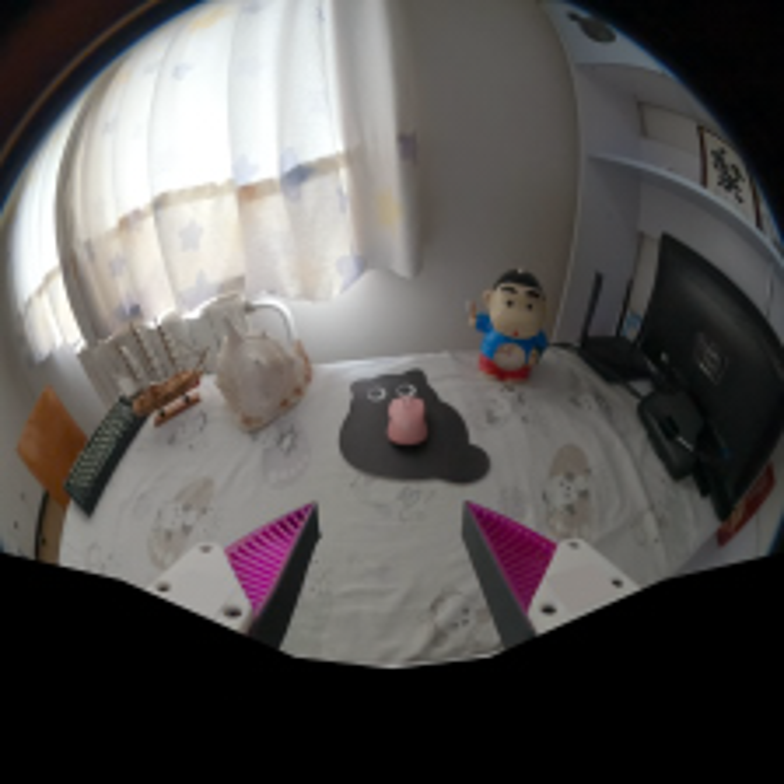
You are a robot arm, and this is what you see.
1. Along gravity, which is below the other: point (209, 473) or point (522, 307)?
Point (209, 473)
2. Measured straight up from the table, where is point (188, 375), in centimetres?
6.9 centimetres
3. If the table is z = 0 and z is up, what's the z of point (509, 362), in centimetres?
5.0 centimetres
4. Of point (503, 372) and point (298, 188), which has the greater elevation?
Point (298, 188)
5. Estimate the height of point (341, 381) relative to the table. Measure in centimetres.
0.0 centimetres
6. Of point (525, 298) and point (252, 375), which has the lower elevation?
Point (252, 375)
